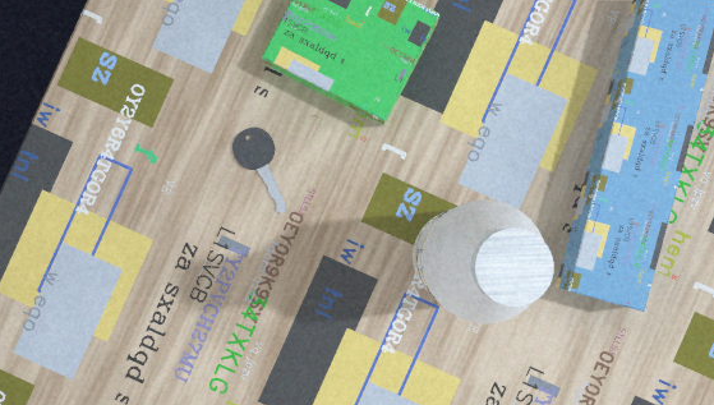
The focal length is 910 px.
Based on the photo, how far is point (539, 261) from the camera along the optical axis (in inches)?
13.65

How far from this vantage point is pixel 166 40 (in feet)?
1.93

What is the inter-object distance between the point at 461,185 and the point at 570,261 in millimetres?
83

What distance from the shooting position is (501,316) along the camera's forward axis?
16.85 inches

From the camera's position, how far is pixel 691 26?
1.776 feet

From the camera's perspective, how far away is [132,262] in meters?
0.58

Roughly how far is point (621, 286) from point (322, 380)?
7.61 inches

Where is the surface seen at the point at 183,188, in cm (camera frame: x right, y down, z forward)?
(-11.2, -0.9, 58.4)

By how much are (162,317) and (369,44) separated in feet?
0.71

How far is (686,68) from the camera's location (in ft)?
1.77

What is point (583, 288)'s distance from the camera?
1.759 feet

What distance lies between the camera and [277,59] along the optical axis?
1.825 feet

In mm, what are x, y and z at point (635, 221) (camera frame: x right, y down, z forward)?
(165, 11, 537)
